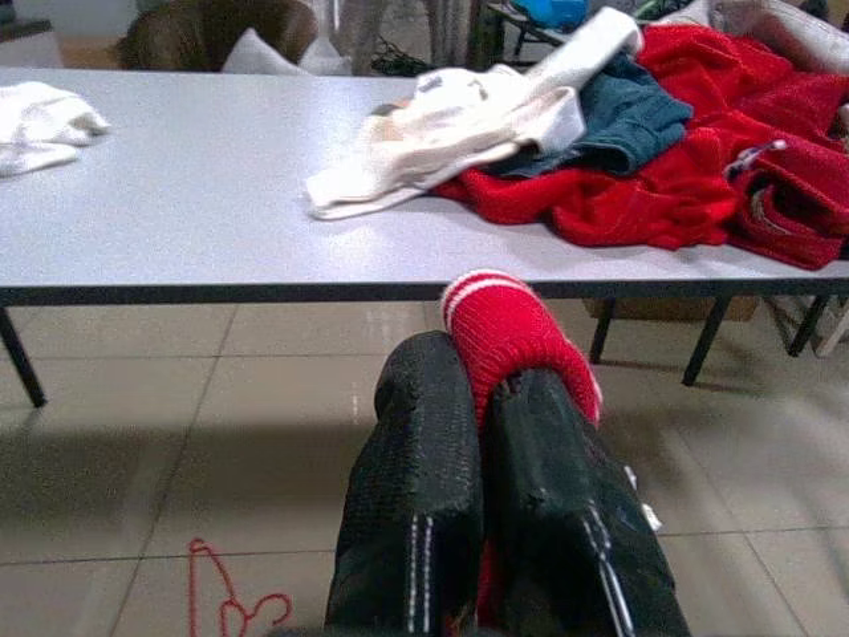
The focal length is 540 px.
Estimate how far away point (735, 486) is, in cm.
104.9
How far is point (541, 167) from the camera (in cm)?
42.3
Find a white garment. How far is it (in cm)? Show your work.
Location: (460, 113)
Edge pixels: (308, 179), (594, 75)
Span in pixels = sqrt((594 - 308)^2 + (179 - 75)^2) = 304 px
Physical span ≈ 26.8 cm
Depth = focal length * physical span / span in pixels = 540 * 26.8 / 304 = 47.6 cm
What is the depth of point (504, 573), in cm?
6.5
